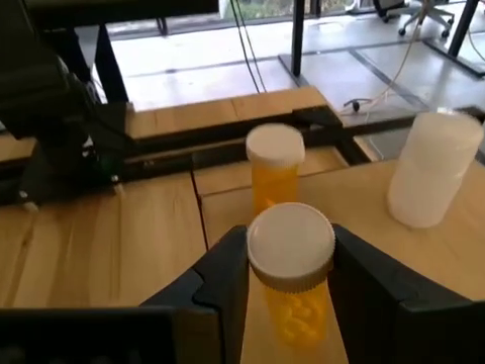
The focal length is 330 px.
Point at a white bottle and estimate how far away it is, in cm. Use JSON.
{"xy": [430, 167], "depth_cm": 16.5}
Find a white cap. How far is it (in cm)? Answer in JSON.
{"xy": [289, 265], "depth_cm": 8.7}
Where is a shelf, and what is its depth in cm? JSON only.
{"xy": [363, 207], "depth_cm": 20.0}
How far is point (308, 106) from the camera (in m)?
0.571
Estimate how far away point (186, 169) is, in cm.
45.1
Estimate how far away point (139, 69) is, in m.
2.689
